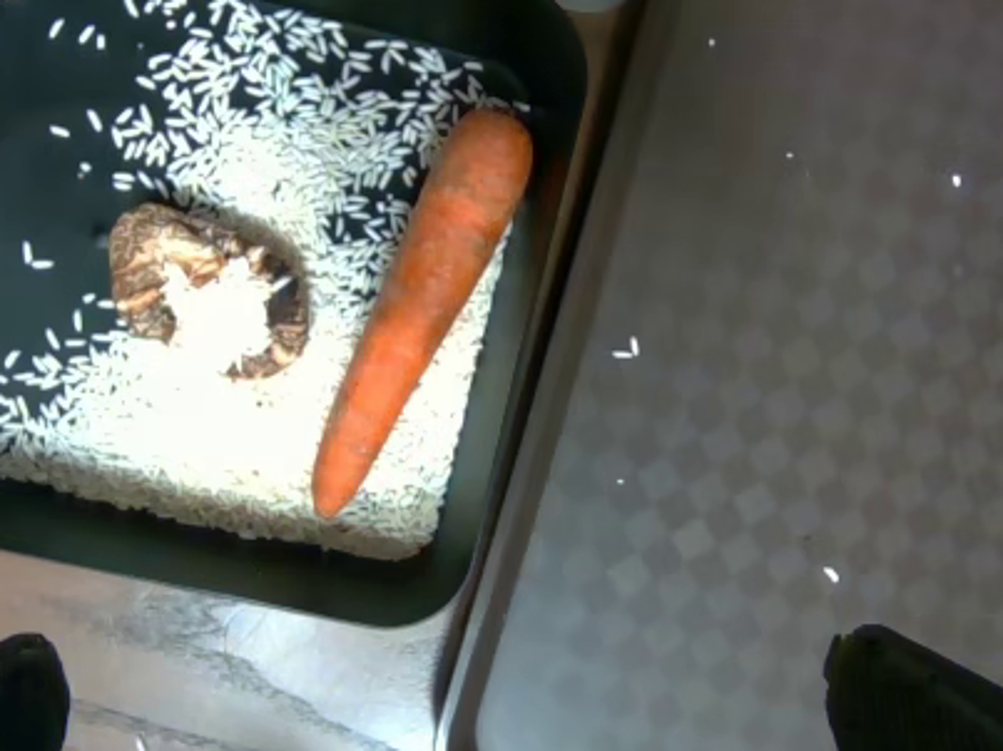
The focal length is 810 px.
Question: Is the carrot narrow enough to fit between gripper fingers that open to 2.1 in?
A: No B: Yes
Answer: B

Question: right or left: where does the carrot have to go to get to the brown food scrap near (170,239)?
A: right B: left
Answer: B

